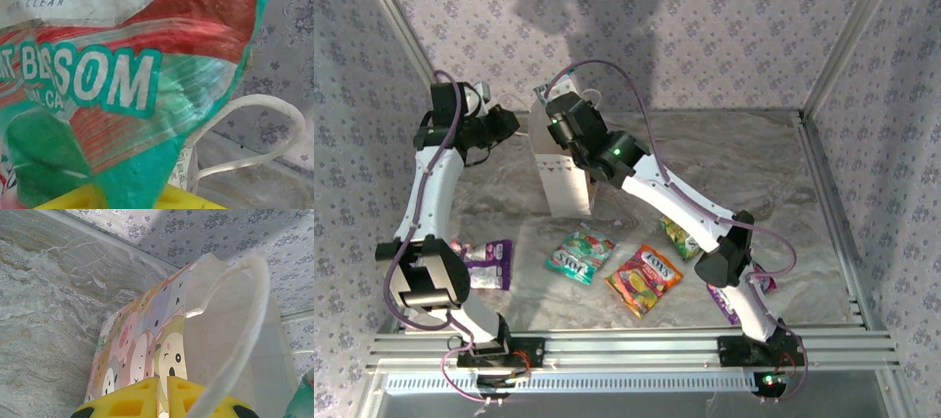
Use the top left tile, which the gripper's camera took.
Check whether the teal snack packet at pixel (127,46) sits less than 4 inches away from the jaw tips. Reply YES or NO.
YES
